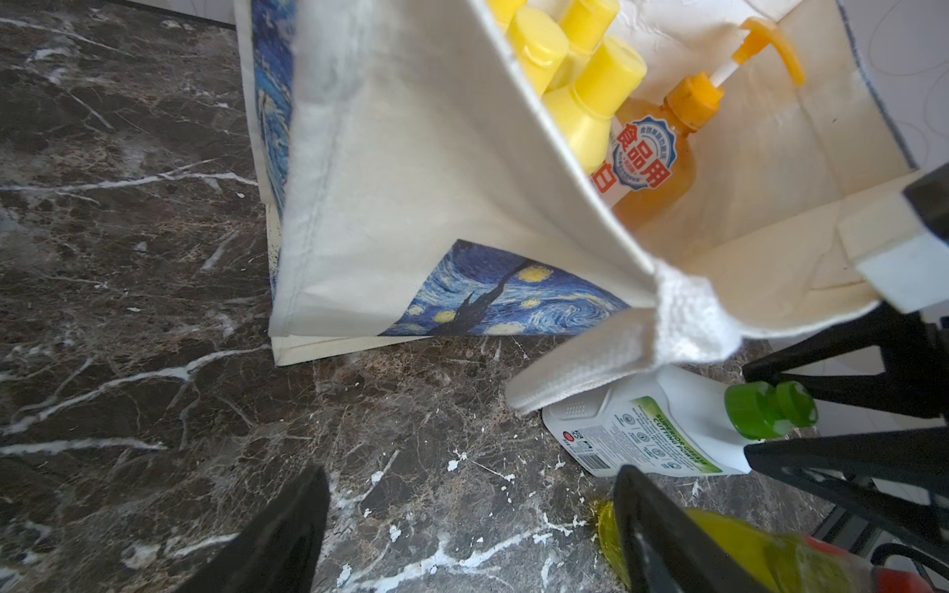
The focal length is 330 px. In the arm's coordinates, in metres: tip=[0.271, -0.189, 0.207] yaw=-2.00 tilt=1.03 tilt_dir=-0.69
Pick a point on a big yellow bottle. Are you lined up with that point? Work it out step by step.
Big yellow bottle: pixel (644, 178)
Where the gripper would land if it went straight down: (370, 490)
Offset right in the image ≈ 0.161 m
Offset up in the image ≈ 0.203 m
Image right, in the arm's axes = (cos(yaw), sin(yaw)) = (cos(-2.00), sin(-2.00)) = (-0.416, -0.909)
Image up, in the arm's axes = (-sin(yaw), cos(yaw)) = (0.909, -0.416)
Move = offset right × image right + offset up × image up = 0.161 × (-0.416, -0.909) + 0.203 × (0.909, -0.416) = (0.118, -0.231) m
New position = tip + move = (0.271, -0.189) + (0.118, -0.231) = (0.389, -0.420) m
Distance to move = √(0.118² + (-0.231)²) = 0.259 m
Lined up (within 0.02 m)? 0.259 ≥ 0.02, so no
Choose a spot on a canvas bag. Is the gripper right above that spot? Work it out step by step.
Canvas bag: pixel (410, 186)
Where the gripper would land if it went straight down: (370, 490)
Offset right in the image ≈ -0.032 m, ignoring height (the point only appears right of the landing spot because of the viewpoint)
Offset up in the image ≈ 0.065 m
Image right, in the arm's axes = (cos(yaw), sin(yaw)) = (cos(-2.00), sin(-2.00)) = (-0.416, -0.909)
Image up, in the arm's axes = (-sin(yaw), cos(yaw)) = (0.909, -0.416)
Move = offset right × image right + offset up × image up = -0.032 × (-0.416, -0.909) + 0.065 × (0.909, -0.416) = (0.072, 0.002) m
New position = tip + move = (0.271, -0.189) + (0.072, 0.002) = (0.343, -0.187) m
Distance to move = √(0.072² + 0.002²) = 0.072 m
Lined up (within 0.02 m)? 0.072 ≥ 0.02, so no
